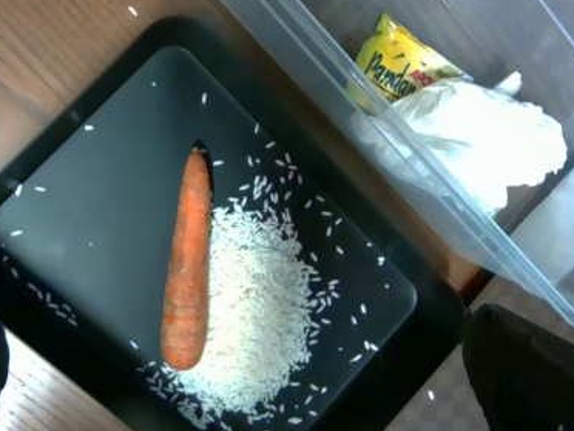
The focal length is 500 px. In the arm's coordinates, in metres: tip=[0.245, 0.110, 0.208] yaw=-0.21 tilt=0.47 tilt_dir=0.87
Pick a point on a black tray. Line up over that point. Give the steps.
Black tray: at (53, 251)
Where the gripper would land: (146, 194)
Gap right in the picture ≈ -0.055 m
Gap up in the picture ≈ -0.032 m
Picture right, in the arm's axes = (cos(yaw), sin(yaw)) = (cos(-0.21), sin(-0.21)) = (0.978, -0.208)
Picture up, in the arm's axes = (-sin(yaw), cos(yaw)) = (0.208, 0.978)
Move = gap right × picture right + gap up × picture up = -0.055 × (0.978, -0.208) + (-0.032) × (0.208, 0.978) = (-0.060, -0.020) m
New position = tip + move = (0.245, 0.110) + (-0.060, -0.020) = (0.185, 0.090) m
Distance to move = √((-0.060)² + (-0.020)²) = 0.063 m
Lined up before moving (within 0.02 m)? 0.063 ≥ 0.02, so no
